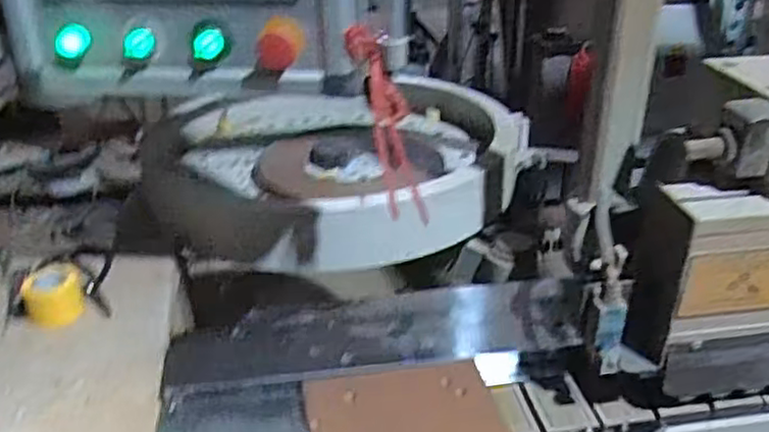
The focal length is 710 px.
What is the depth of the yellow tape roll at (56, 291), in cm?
91.3
